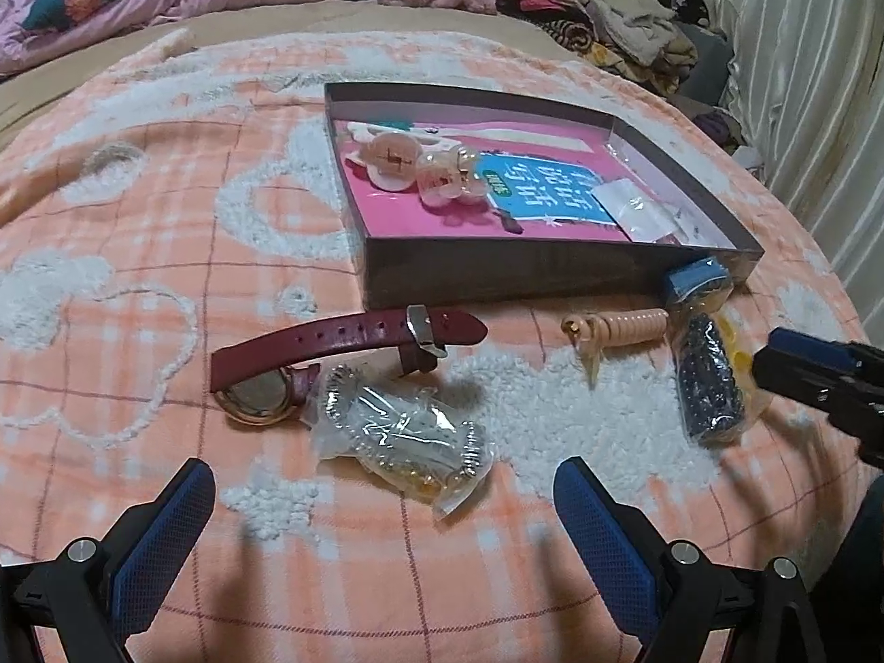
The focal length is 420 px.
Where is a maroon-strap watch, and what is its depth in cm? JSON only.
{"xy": [255, 384], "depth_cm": 14.9}
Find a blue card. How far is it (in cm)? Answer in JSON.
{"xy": [531, 188], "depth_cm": 26.7}
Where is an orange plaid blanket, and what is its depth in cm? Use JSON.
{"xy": [365, 648], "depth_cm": 11.1}
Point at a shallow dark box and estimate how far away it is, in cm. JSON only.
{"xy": [436, 270], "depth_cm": 17.4}
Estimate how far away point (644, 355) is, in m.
0.197
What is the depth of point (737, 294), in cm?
23.2
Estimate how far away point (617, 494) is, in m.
0.148
